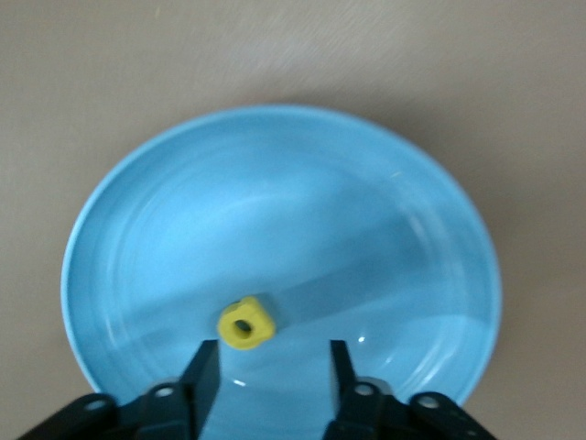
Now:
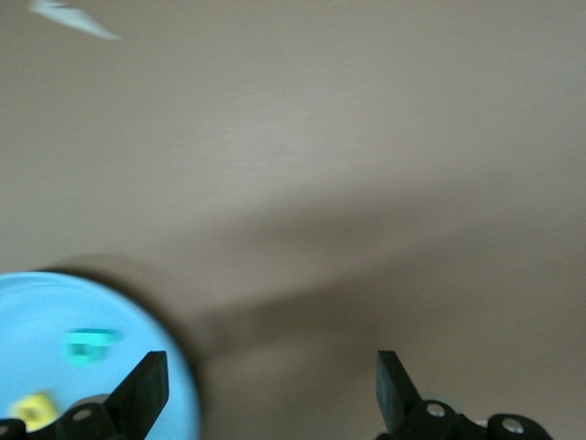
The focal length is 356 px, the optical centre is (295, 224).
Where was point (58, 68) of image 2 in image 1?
out of view
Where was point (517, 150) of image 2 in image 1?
out of view
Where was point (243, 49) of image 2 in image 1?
out of view
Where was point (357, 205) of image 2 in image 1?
out of view
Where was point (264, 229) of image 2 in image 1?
out of view
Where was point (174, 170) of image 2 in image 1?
out of view
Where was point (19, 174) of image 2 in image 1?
out of view
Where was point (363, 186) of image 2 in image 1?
out of view
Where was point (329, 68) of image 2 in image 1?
out of view
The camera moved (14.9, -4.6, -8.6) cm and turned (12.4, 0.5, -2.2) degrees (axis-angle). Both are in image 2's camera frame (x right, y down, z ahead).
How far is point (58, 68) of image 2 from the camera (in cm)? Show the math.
In image 1: out of view, so can't triangulate
Estimated depth ≈ 22.9 cm
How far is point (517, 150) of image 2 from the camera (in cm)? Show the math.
In image 1: out of view, so can't triangulate
Estimated depth ≈ 23.2 cm
